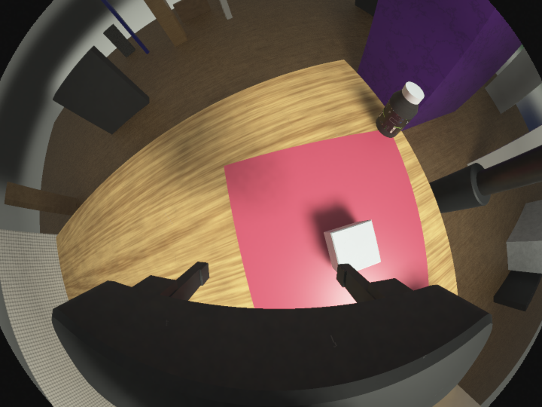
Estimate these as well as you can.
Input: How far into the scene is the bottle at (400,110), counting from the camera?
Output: 188 mm
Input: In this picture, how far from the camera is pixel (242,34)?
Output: 1243 mm
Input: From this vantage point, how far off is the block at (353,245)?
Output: 192 mm
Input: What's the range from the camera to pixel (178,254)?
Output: 275 mm
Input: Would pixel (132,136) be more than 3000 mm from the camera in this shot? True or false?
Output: False
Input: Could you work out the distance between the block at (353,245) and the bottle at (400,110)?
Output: 193 mm
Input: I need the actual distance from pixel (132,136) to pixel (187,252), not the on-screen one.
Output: 1555 mm
